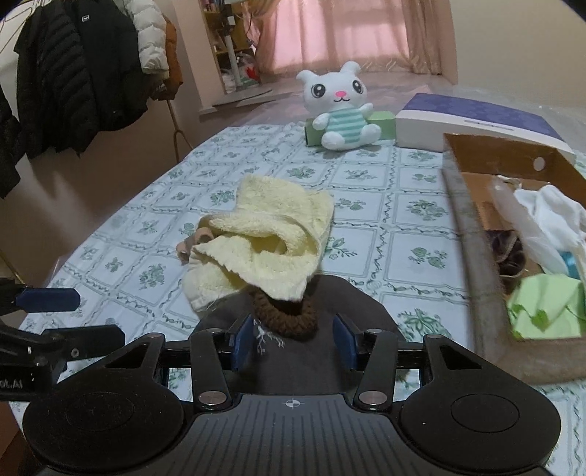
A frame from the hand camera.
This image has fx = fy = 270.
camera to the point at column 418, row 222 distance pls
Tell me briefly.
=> 0.290 m.
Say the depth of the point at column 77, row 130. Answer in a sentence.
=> Its depth is about 0.639 m.
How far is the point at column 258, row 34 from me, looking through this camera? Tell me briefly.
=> 1.630 m, roughly.
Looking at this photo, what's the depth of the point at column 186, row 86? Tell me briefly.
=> Close to 1.369 m.
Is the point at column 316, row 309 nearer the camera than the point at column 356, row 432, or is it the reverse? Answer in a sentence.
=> It looks like the point at column 356, row 432 is nearer.
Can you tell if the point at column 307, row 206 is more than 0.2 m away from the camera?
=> Yes
